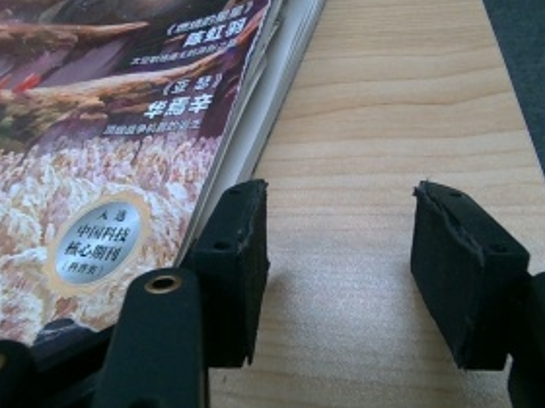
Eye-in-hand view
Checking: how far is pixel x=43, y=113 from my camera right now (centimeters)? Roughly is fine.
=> around 15 centimeters
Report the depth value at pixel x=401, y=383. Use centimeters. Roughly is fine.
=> around 9 centimeters
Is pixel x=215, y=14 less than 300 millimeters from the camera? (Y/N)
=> Y
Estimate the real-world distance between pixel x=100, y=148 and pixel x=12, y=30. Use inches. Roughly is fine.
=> around 4 inches
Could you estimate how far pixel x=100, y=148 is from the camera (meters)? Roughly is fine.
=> around 0.13 meters
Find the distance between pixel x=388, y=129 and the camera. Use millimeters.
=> around 138 millimeters
